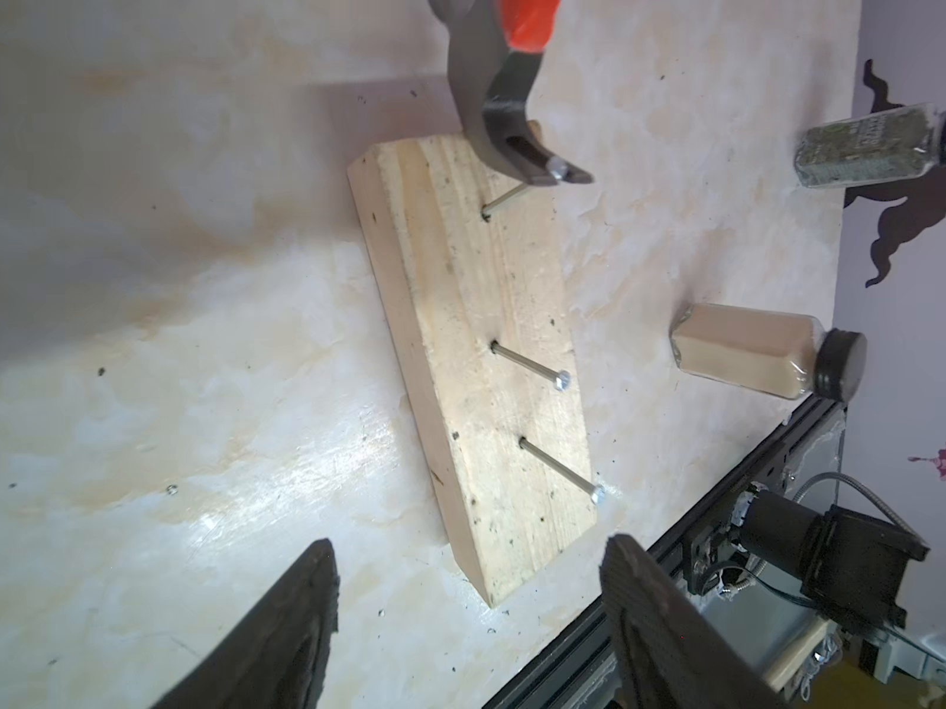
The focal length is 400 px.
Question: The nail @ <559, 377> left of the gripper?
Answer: Nope

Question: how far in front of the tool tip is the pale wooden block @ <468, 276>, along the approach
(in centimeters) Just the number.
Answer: 9.7

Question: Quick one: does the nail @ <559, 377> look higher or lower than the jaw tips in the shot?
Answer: Higher

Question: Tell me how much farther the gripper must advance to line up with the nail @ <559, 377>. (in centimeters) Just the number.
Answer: 8.8

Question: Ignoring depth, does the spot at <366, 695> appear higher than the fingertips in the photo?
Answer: Nope

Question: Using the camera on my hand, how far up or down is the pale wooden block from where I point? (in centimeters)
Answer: up by 3.5

